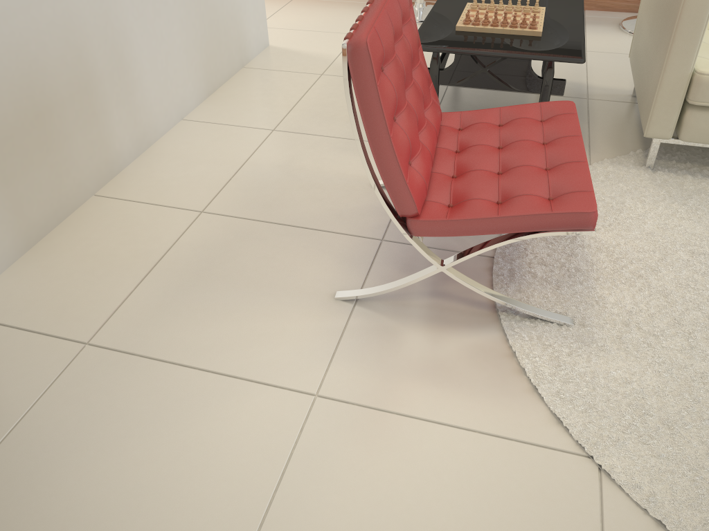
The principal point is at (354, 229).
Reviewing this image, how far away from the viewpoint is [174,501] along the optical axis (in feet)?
4.48

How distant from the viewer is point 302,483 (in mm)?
1393

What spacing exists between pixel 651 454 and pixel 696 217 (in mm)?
1088

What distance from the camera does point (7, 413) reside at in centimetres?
157

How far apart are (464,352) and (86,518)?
3.30 feet

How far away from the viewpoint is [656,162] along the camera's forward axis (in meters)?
2.51

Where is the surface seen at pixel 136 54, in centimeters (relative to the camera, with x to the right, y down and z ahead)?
(-91, -73, 254)

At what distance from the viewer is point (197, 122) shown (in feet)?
9.63

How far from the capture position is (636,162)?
252cm

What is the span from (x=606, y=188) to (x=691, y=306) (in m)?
0.67

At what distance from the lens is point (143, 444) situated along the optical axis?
148cm

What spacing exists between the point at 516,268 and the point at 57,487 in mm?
1402

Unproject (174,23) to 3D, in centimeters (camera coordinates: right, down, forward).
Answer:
(-82, -93, 278)

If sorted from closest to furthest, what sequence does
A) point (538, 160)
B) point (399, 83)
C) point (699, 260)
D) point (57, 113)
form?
point (399, 83) < point (538, 160) < point (699, 260) < point (57, 113)

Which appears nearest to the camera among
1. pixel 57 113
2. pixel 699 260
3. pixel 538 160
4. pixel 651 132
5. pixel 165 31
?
pixel 538 160

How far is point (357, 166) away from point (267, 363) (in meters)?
1.10

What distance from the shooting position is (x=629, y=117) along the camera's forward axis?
2.87 metres

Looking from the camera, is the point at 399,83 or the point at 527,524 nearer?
the point at 527,524

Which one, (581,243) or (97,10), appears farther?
(97,10)

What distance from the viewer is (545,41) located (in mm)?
2512

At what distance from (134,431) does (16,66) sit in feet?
4.08

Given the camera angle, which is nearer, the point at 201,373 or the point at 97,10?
the point at 201,373

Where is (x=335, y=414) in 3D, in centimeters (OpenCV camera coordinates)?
(-5, 47, 154)
